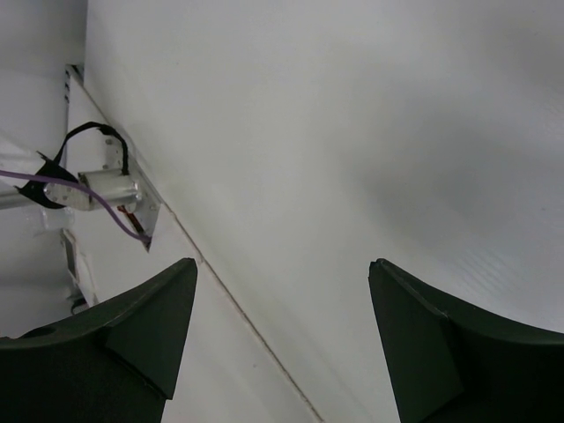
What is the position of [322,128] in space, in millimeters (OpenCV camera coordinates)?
(32, -81, 319)

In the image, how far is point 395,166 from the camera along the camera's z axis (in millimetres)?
280

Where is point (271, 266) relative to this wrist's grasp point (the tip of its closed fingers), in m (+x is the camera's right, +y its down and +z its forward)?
(-0.017, 0.038, 0.260)

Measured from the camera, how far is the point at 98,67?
2.059ft

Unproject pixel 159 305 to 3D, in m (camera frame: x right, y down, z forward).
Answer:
(-0.040, 0.027, 0.106)

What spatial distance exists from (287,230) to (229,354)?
0.244m

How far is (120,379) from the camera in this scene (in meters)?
0.081

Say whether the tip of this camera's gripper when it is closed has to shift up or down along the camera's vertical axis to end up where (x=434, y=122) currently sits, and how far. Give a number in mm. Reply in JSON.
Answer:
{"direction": "up", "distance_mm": 90}

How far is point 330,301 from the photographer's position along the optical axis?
357mm

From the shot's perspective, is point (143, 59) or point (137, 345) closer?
point (137, 345)

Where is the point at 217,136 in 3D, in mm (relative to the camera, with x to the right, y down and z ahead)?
(-88, -99, 429)

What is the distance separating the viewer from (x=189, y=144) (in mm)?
475

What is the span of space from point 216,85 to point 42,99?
58.4cm

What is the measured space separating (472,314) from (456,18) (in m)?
0.221

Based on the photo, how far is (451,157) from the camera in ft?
0.816

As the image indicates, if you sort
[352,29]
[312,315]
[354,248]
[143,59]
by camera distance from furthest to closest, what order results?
[143,59] > [312,315] > [354,248] > [352,29]

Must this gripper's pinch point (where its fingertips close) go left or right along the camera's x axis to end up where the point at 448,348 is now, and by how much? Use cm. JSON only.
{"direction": "right", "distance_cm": 4.0}

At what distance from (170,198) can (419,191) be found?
0.397m

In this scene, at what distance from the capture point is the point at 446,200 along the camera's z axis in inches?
10.13

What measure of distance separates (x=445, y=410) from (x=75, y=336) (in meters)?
0.085

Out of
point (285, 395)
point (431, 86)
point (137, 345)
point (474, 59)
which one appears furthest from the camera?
point (285, 395)

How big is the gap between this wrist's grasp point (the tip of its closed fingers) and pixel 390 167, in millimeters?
170

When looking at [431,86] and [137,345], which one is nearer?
[137,345]

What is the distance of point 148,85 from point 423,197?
441 millimetres

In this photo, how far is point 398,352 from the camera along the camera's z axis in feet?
0.372

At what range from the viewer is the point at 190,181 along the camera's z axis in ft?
1.612

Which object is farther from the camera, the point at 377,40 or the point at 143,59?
the point at 143,59
